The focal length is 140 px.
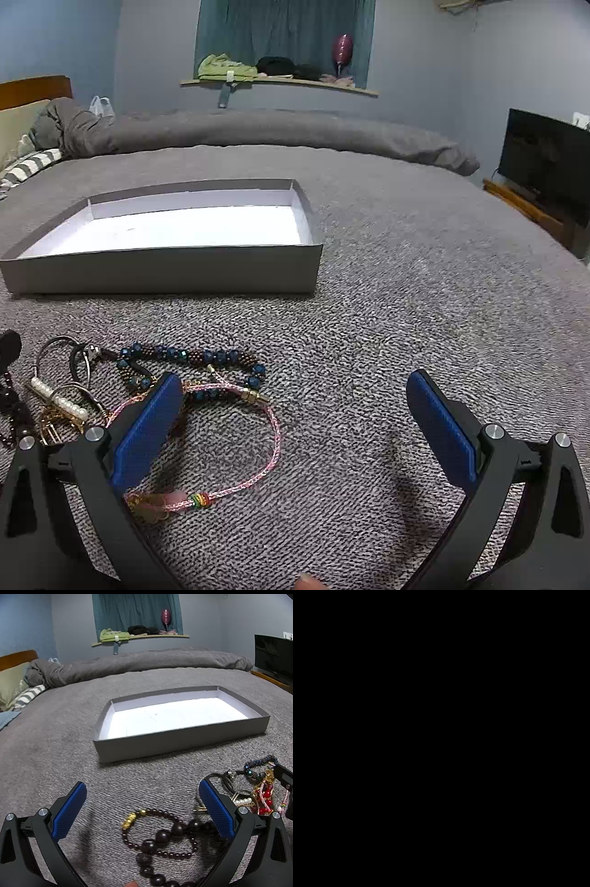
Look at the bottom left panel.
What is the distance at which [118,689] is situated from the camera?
507mm

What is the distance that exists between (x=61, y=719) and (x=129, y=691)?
0.25 metres

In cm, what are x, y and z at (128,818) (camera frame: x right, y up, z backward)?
(-1.7, -7.4, -11.6)

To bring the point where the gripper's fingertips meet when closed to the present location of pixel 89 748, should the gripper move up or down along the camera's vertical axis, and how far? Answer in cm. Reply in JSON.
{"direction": "up", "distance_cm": 2.4}

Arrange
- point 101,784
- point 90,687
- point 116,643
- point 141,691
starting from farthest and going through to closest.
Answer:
point 116,643 > point 90,687 > point 141,691 > point 101,784

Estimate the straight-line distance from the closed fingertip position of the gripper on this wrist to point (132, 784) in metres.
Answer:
0.03

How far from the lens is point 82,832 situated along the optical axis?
0.349 ft

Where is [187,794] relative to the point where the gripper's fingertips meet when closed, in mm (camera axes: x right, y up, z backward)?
(46, -19, -3)

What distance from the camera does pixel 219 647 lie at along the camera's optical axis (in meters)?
1.90

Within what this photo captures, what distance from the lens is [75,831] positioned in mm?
107

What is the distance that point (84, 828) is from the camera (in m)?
0.11

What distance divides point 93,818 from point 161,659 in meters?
0.88

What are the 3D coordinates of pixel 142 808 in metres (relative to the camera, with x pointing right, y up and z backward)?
(-0.004, -0.067, -0.125)

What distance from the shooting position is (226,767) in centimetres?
14.9

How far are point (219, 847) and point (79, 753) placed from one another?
23.7cm

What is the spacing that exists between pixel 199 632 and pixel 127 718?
2.55 m

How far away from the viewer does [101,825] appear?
114 mm

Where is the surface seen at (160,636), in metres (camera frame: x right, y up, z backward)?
(0.242, 1.735, -1.827)

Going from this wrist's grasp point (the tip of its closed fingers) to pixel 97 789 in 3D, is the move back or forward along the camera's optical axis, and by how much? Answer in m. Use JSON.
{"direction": "forward", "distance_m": 0.019}

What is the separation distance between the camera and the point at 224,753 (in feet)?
0.55

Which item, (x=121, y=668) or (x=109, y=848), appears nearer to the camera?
(x=109, y=848)

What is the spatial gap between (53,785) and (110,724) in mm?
168

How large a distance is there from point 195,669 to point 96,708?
0.64 meters

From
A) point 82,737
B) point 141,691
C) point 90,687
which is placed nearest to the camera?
point 82,737

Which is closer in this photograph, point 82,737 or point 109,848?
point 109,848

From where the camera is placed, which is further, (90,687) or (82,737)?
(90,687)

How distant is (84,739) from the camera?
24.8 centimetres
